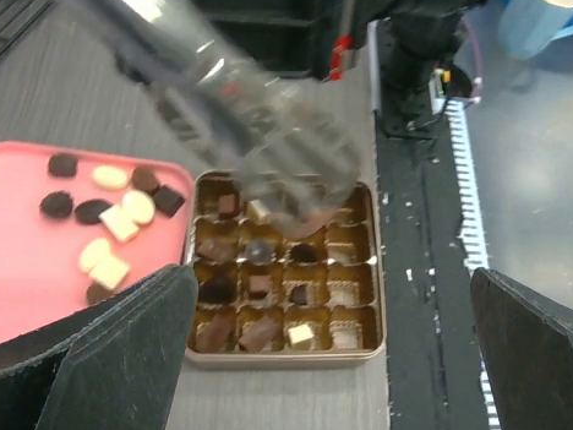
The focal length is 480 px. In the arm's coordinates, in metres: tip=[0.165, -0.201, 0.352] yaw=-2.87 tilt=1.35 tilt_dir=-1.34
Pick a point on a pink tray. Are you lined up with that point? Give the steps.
Pink tray: at (16, 279)
Spot straight below the gripper: (274, 403)
Offset right in the image ≈ -0.248 m
Offset up in the image ≈ 0.103 m
Image right, in the arm's axes = (cos(yaw), sin(yaw)) = (cos(-2.87), sin(-2.87)) = (-0.963, -0.268)
Image up, in the arm's axes = (-sin(yaw), cos(yaw)) = (0.268, -0.963)
Move = offset right × image right + offset up × image up = -0.248 × (-0.963, -0.268) + 0.103 × (0.268, -0.963) = (0.266, -0.033) m
Goal = tip + move = (0.165, -0.201) + (0.266, -0.033) = (0.431, -0.234) m
Length of the move = √(0.266² + (-0.033)²) = 0.268 m
Lined up (within 0.02 m)? 0.268 ≥ 0.02, so no
